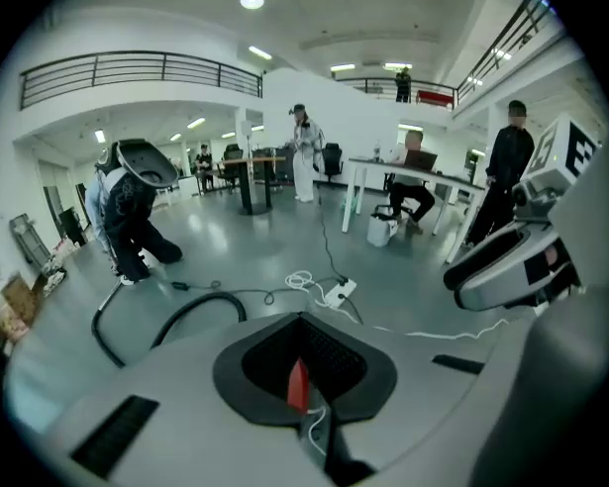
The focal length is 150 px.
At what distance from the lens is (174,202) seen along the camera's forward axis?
2.85 metres

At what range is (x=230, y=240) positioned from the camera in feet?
4.61

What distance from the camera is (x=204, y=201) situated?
2.75 meters

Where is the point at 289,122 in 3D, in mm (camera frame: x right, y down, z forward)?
(-396, -3396, 3491)

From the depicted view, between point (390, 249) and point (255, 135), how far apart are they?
5.37 metres

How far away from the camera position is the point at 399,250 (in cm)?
131.7

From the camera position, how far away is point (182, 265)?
1036 millimetres

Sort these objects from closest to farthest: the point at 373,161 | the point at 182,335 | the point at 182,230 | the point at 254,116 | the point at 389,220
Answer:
the point at 182,335 < the point at 373,161 < the point at 389,220 < the point at 182,230 < the point at 254,116

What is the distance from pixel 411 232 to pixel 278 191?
264.4cm

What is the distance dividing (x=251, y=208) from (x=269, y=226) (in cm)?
54.1

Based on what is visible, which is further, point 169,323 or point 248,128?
point 248,128

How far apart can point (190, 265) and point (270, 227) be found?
0.92m

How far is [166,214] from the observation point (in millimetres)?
2157

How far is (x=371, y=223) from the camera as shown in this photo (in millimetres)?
1348

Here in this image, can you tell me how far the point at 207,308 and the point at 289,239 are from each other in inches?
36.46

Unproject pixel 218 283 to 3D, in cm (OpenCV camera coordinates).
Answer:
(-57.8, 27.3, 91.0)

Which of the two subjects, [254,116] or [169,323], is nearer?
[169,323]

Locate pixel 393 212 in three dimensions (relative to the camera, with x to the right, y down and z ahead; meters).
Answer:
(1.255, -0.435, 1.920)

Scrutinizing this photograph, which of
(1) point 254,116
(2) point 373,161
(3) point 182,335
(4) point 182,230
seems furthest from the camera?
(1) point 254,116

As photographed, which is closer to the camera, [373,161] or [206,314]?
[206,314]

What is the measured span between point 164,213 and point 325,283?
317.6cm

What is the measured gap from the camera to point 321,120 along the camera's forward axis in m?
3.23

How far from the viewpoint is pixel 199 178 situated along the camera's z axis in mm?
3535
